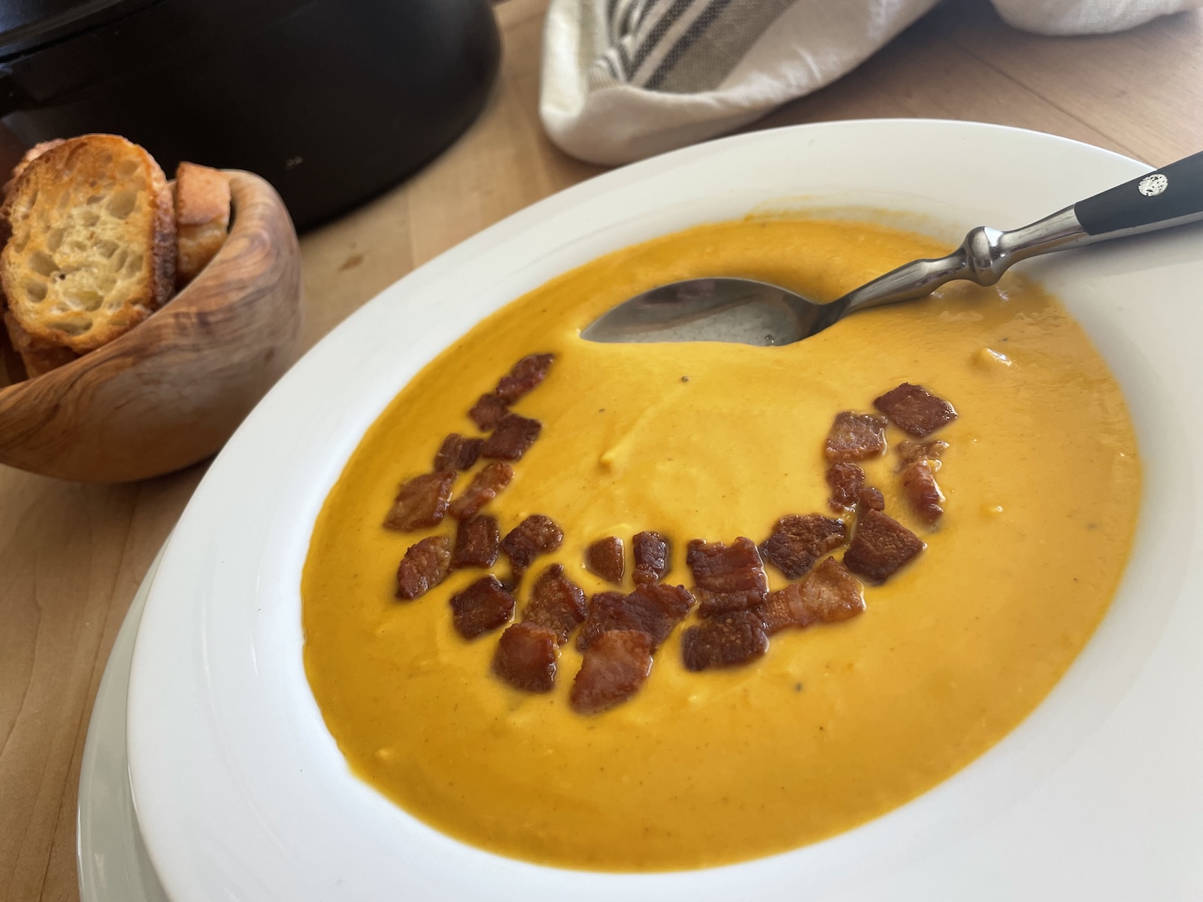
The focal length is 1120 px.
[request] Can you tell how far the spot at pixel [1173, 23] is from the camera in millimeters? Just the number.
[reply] 315
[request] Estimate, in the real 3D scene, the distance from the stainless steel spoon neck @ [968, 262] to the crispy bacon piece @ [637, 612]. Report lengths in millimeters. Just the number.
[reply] 110
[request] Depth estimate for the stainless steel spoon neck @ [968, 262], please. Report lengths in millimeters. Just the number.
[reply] 254
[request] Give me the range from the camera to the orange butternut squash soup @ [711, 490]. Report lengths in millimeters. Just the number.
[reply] 246
